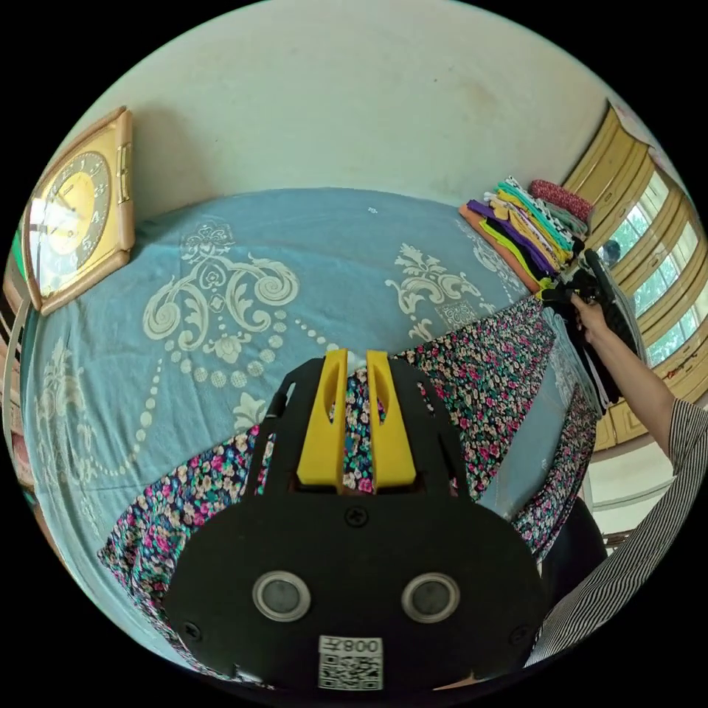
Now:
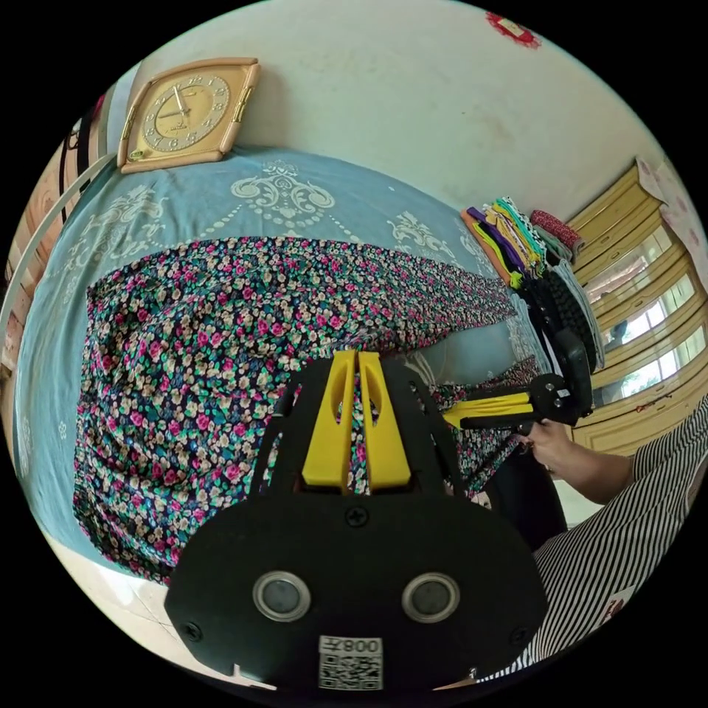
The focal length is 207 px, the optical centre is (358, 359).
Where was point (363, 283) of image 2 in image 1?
hidden
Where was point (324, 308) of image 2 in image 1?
hidden
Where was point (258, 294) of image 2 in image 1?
hidden
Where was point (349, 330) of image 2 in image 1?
hidden
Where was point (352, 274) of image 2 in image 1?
hidden
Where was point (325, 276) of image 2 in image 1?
hidden
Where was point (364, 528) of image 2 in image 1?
on the gripper
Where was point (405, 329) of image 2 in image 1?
hidden
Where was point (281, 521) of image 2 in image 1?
on the gripper
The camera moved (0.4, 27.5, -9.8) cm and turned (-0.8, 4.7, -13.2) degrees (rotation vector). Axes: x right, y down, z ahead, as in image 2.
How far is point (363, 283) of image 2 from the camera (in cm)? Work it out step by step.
Same point in image 1: hidden, so can't triangulate
Estimated depth ~ 38.1 cm
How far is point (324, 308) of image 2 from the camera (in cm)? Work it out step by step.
Same point in image 1: hidden, so can't triangulate
Estimated depth ~ 32.8 cm
